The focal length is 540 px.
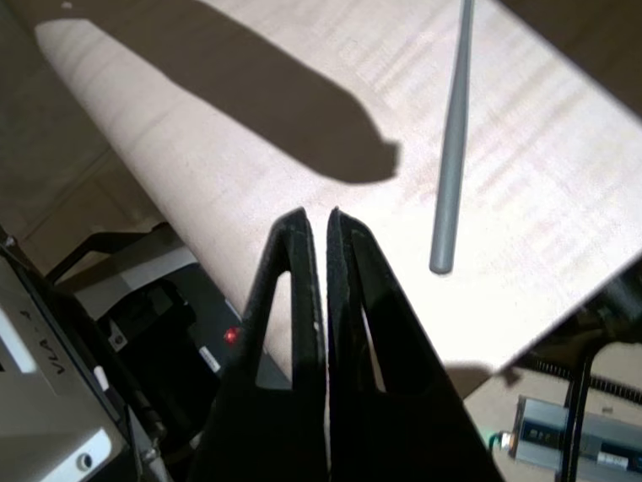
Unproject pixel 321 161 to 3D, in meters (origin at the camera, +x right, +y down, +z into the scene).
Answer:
(-0.001, -0.041, 0.285)

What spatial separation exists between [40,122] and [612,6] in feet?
4.17

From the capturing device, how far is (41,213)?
1.19 metres

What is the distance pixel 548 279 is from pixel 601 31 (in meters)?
0.13

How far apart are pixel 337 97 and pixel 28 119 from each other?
47.99 inches

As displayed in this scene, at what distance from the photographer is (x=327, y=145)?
28.6 centimetres

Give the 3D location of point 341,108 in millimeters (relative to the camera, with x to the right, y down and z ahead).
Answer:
(10, -70, 289)

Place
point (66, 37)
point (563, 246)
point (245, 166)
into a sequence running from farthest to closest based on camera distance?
point (66, 37), point (245, 166), point (563, 246)

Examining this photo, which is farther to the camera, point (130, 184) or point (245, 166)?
point (130, 184)

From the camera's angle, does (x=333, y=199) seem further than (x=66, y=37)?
No

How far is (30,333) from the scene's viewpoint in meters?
0.37

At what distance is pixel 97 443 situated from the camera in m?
0.37

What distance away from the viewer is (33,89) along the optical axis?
1269 mm

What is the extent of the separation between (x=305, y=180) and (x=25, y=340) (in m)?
0.24

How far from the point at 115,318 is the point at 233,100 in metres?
0.65

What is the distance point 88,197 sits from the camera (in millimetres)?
1173

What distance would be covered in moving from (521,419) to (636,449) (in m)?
0.17

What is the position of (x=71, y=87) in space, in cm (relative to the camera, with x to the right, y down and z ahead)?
(-16.0, -9.8, 33.5)

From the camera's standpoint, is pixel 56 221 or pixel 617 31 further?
pixel 56 221

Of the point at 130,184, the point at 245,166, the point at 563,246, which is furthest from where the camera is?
the point at 130,184

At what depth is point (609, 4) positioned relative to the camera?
0.28 metres

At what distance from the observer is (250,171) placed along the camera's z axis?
290mm

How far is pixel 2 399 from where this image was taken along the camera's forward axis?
0.29 m
